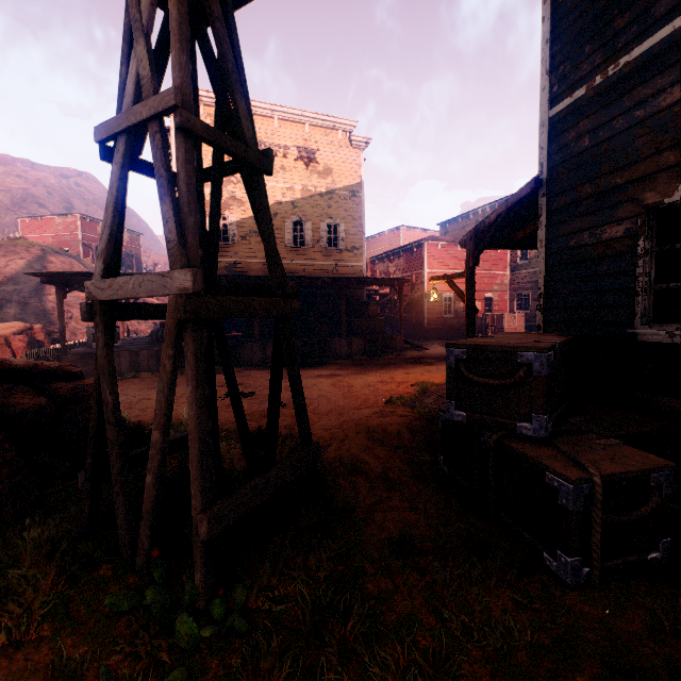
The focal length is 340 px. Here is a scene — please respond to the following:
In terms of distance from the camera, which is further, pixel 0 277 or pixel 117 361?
pixel 0 277

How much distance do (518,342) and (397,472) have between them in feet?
7.06

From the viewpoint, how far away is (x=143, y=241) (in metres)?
76.7

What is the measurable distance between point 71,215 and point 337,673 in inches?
2024

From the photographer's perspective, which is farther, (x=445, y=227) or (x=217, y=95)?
(x=445, y=227)

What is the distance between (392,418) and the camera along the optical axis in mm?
5492

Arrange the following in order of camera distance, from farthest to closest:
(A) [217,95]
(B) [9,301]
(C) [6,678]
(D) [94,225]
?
(D) [94,225], (B) [9,301], (A) [217,95], (C) [6,678]

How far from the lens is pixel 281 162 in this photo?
1811 centimetres

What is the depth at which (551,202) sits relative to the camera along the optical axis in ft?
17.3

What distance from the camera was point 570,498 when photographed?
2535 millimetres

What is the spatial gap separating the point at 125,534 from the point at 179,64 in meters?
3.93

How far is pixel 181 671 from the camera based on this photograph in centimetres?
197

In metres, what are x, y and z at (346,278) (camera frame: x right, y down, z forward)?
(0.26, -2.78, 15.18)

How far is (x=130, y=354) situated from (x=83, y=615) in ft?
39.0

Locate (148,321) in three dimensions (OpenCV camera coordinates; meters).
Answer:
(-16.44, -1.59, 29.14)

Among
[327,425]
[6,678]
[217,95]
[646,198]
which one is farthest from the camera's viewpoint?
[327,425]

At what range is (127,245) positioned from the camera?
4669 centimetres

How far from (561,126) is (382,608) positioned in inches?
254

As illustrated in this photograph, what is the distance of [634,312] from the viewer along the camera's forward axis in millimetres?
4148

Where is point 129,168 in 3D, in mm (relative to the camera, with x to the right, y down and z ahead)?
(-1983, -1614, 3197)

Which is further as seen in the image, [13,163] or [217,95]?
[13,163]

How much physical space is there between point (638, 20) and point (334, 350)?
13.0 metres

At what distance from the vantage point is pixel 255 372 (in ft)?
41.2
